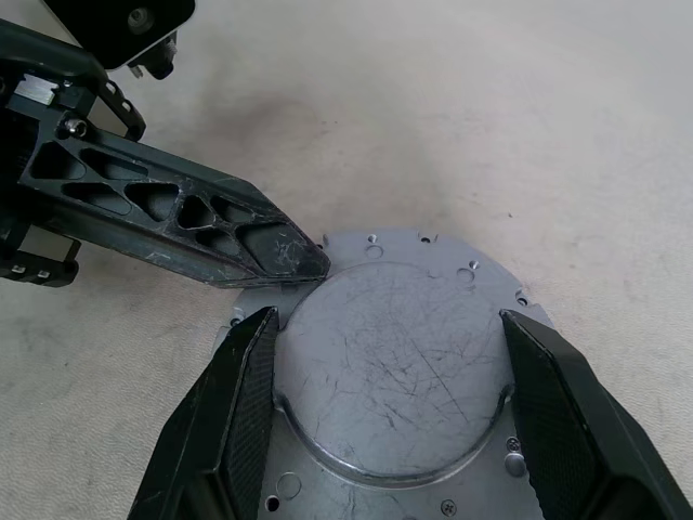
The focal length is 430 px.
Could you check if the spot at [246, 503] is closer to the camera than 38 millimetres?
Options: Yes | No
No
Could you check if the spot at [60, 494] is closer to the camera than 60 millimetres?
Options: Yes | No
No
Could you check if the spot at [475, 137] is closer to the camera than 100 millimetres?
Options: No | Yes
No
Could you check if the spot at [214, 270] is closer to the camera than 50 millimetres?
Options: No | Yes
No
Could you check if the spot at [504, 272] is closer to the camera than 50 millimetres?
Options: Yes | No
No
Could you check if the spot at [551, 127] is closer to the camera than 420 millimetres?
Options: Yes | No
Yes
